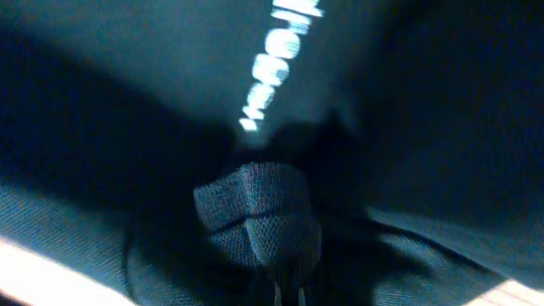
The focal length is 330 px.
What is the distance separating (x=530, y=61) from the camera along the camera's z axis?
0.393 feet

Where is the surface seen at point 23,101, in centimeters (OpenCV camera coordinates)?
(-13.1, -2.7, 17.8)

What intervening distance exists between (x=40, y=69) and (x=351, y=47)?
0.16m

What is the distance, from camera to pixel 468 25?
121 millimetres

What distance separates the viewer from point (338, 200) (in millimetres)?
155

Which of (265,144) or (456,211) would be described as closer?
(456,211)

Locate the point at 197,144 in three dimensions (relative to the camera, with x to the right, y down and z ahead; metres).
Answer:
(-0.040, -0.005, 0.179)

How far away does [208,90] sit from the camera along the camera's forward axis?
0.17 m

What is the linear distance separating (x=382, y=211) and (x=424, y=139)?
3.8 cm

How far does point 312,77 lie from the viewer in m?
0.15

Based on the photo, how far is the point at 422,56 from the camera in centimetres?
13.1

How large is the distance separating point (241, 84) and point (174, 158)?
5.7cm

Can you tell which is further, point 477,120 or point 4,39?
point 4,39

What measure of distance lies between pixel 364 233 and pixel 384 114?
5.6cm

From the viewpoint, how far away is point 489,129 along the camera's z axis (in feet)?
0.43

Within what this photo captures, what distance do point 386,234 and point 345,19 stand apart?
9.7 centimetres

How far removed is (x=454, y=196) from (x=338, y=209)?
0.168 feet

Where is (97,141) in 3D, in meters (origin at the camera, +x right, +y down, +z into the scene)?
(-0.093, -0.006, 0.178)

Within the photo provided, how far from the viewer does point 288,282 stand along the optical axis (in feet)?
0.25

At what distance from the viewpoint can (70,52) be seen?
0.18 metres

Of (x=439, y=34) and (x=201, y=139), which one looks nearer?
(x=439, y=34)
